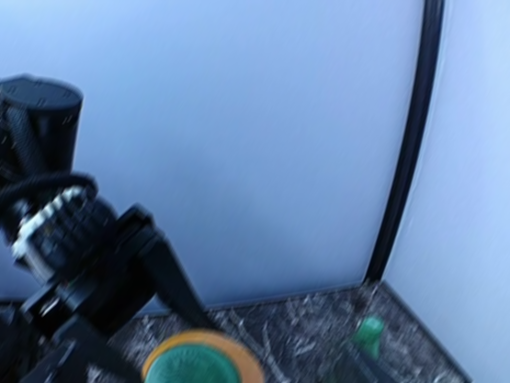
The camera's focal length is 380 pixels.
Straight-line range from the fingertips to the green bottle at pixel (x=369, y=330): 16.8 in.
